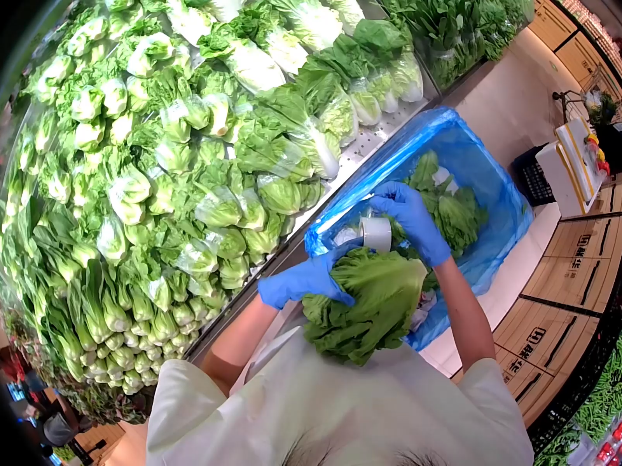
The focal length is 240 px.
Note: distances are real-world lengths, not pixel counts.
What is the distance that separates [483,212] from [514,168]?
3.402 ft

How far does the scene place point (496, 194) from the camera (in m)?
0.603

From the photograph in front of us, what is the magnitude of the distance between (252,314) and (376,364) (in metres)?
0.204

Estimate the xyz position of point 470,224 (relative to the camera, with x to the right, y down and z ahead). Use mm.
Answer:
(494, -31, 624)

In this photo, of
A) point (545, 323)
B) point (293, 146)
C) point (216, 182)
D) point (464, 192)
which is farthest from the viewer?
point (545, 323)

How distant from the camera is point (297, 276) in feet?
1.107

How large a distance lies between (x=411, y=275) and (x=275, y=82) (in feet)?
1.656

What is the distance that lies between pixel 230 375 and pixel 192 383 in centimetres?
11.0

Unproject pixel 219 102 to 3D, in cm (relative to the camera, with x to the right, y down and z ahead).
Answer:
(-20.7, -28.5, 44.0)

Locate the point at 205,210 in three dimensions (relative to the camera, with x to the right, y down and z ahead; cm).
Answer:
(-20.9, -4.5, 44.1)

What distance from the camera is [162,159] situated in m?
0.428

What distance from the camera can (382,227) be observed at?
1.146ft

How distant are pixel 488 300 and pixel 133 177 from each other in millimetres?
2042

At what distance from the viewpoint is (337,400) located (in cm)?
21.6

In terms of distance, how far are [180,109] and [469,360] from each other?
2.266 ft

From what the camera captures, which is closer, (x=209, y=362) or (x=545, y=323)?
(x=209, y=362)

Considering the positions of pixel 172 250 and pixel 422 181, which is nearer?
pixel 172 250

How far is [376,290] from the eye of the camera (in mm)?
281

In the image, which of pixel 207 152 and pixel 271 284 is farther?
pixel 207 152

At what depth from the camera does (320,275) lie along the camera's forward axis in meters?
0.322

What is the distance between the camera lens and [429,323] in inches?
22.87

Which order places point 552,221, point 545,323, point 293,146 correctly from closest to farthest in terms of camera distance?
1. point 293,146
2. point 545,323
3. point 552,221

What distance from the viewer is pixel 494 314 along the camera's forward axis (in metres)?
1.257
